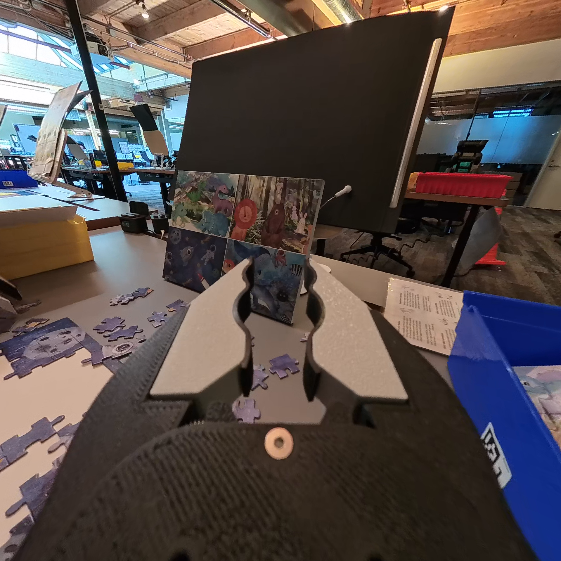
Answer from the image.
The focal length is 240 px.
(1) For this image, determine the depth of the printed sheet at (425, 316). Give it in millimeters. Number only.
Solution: 399
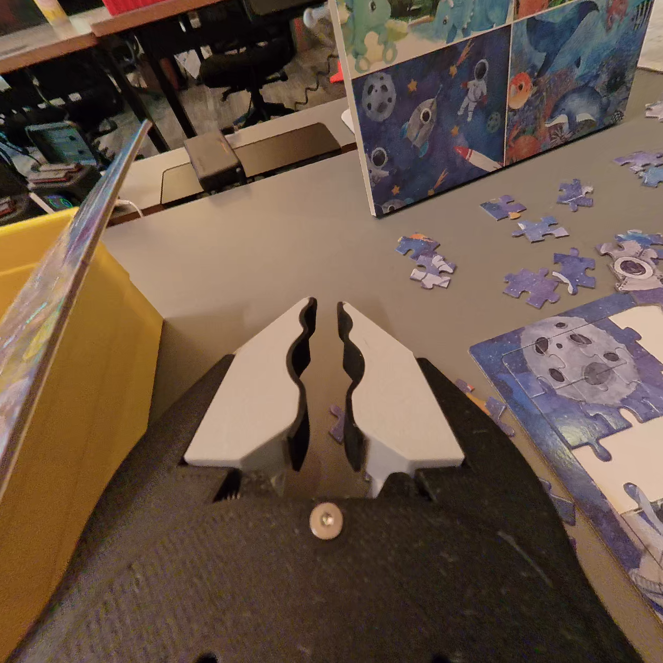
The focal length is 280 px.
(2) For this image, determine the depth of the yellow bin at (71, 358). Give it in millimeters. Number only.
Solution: 143
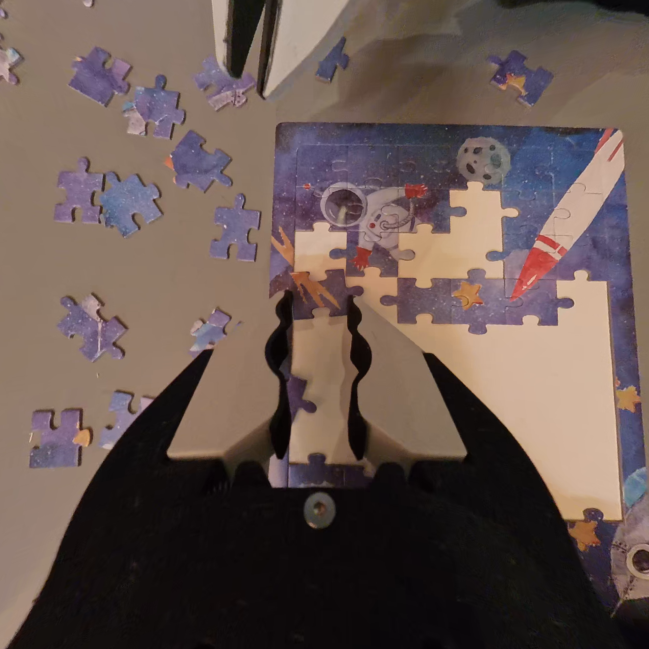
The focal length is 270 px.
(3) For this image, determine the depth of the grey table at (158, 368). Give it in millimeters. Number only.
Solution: 160
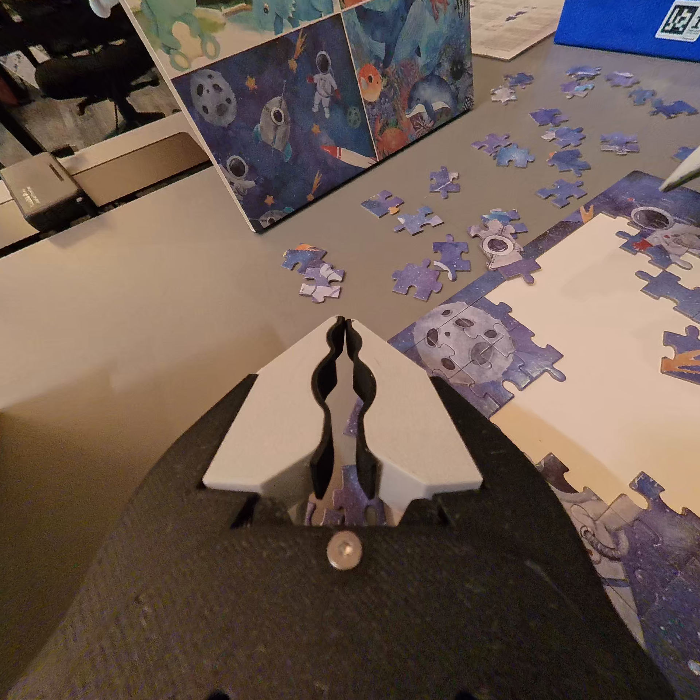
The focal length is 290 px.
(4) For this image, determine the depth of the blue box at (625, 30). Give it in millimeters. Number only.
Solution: 361
